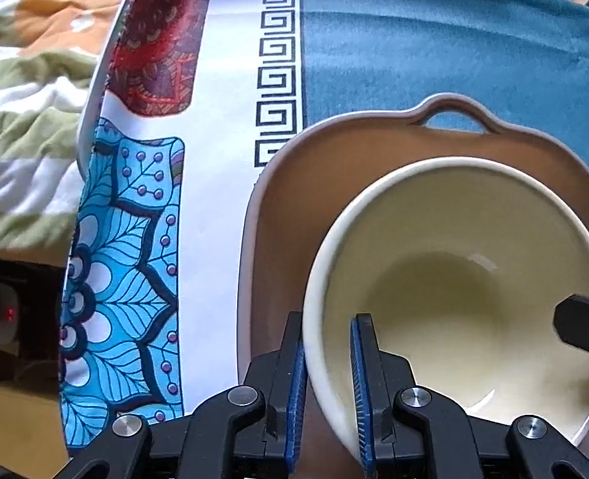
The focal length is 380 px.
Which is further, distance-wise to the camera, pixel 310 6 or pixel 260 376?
pixel 310 6

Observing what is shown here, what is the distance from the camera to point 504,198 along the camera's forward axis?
12.4cm

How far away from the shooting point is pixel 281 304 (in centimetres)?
12.1

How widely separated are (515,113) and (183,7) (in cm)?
22.9

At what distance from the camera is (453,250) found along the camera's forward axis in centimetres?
14.1

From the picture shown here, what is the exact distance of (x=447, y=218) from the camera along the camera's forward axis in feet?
0.43

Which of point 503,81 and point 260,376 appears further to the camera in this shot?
point 503,81

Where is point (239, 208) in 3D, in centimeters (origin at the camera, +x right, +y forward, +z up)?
(-2.7, 18.3, 1.5)

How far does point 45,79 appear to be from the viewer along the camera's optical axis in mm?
392

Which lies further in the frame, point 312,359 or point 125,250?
point 125,250

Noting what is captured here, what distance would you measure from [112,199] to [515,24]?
298 millimetres

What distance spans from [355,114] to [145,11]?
15.6 cm

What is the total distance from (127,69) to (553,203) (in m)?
0.21

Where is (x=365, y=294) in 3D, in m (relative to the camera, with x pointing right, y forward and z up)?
(0.026, 0.136, -0.020)

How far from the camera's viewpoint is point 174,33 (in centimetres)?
20.8

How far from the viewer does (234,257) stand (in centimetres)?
17.8

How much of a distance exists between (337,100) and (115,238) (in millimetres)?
139

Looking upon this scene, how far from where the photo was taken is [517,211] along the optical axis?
0.12 meters

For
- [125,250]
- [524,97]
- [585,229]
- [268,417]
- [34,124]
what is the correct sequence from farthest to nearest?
[34,124]
[524,97]
[125,250]
[585,229]
[268,417]

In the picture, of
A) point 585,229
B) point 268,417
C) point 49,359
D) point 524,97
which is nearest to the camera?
point 268,417

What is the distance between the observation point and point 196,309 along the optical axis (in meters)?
0.17

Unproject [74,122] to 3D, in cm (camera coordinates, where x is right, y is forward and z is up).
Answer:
(-26.6, 38.1, 13.4)

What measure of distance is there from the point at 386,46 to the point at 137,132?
0.514 feet
